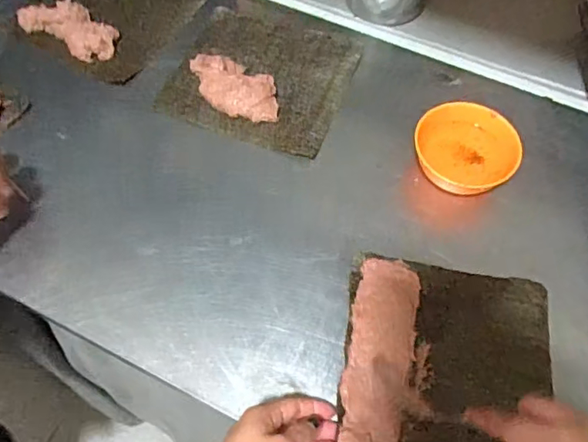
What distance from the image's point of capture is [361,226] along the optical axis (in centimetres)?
55.4

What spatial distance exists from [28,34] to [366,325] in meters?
0.543

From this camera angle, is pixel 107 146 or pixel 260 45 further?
pixel 260 45

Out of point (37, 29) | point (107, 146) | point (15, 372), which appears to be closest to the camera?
point (107, 146)

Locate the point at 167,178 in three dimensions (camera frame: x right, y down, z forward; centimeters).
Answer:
(-13.7, -4.6, 58.5)

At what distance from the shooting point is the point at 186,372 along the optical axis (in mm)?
481

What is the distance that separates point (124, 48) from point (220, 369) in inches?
16.41

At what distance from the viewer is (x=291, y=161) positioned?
0.591m

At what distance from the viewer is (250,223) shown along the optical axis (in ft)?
1.828

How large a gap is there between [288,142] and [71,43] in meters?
0.301

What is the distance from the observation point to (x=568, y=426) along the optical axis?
31.9 cm

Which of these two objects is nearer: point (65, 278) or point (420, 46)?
point (65, 278)

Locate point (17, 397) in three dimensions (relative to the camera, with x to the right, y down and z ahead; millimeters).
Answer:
(-589, 375, 1153)

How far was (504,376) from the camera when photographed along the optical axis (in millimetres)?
486

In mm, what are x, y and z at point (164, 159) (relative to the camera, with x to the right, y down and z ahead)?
(-143, -68, 596)

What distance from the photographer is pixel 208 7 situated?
28.09 inches

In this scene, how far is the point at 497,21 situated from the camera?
71.0 centimetres

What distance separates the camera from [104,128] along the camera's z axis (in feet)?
2.013

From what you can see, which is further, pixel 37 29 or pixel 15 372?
pixel 15 372

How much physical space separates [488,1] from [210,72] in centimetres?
37.7

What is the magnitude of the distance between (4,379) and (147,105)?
81.8 cm

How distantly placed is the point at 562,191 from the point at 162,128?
44.8 centimetres

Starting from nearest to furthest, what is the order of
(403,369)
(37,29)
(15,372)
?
(403,369)
(37,29)
(15,372)
